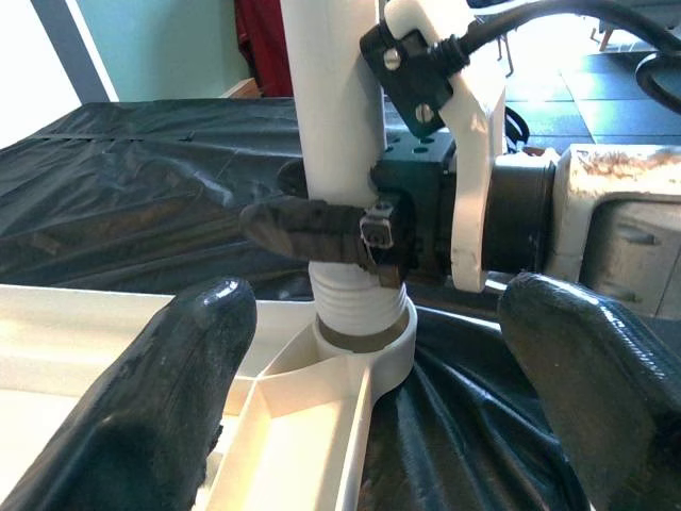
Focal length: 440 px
Depth ordering question: the point at (264, 232) in front of the point at (455, 136) relative to the camera? Answer yes or no.
no
Depth ordering question: the point at (457, 124) in front of the point at (381, 417) relative to the camera? Answer yes or no.
yes
Depth ordering question: the point at (233, 268) in front of the point at (270, 467) relative to the camera? Answer yes or no.
no
Say the depth of the point at (168, 205). [cm] Leave out the unit.
44.3
Estimate the real-world distance between the point at (457, 124) and the point at (168, 205). [cm] Leave out the unit.
37.9
